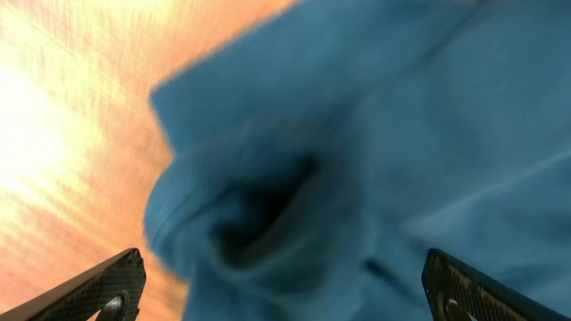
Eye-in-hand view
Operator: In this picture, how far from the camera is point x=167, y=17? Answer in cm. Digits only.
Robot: 12.6
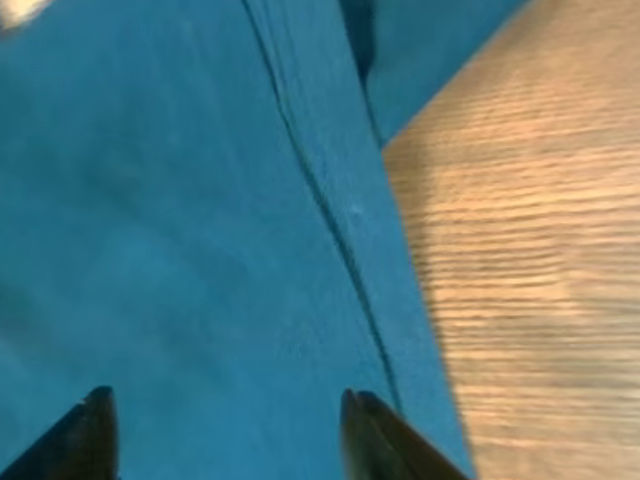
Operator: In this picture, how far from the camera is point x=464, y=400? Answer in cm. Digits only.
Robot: 18.8
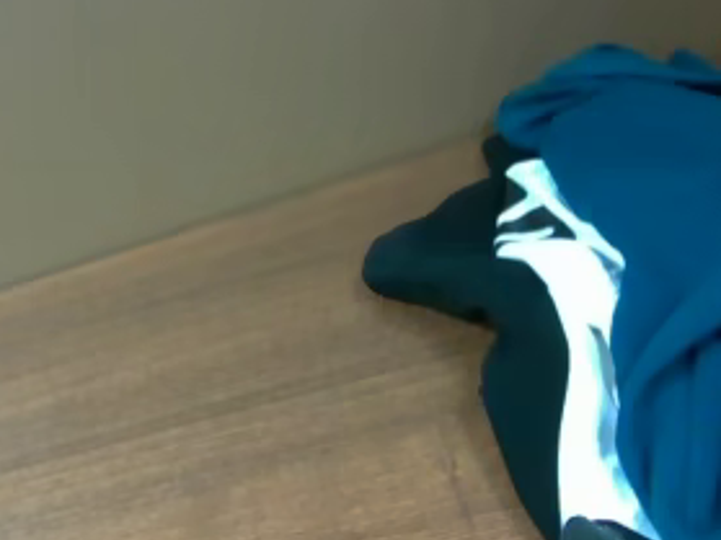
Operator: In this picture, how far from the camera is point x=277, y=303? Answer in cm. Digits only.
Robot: 49.7
